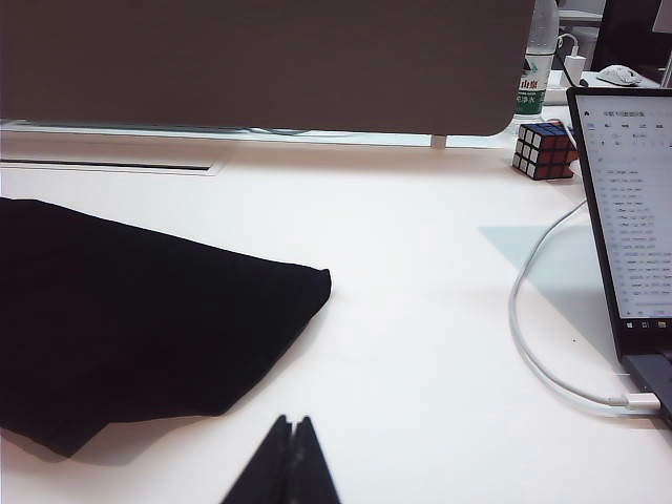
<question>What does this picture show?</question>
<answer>A white desk with a black cloth on the left, an open laptop with a white cable on the right, and a puzzle cube and a plastic bottle further back.</answer>
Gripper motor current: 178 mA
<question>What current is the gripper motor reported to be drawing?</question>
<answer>The gripper motor is drawing 178 mA.</answer>
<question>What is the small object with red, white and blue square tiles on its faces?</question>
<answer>It is a Rubik's cube.</answer>
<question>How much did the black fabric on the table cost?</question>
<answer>Can't tell from the photo.</answer>
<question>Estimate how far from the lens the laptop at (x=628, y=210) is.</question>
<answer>34.9 cm</answer>
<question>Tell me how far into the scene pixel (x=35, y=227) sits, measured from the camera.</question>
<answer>45.4 cm</answer>
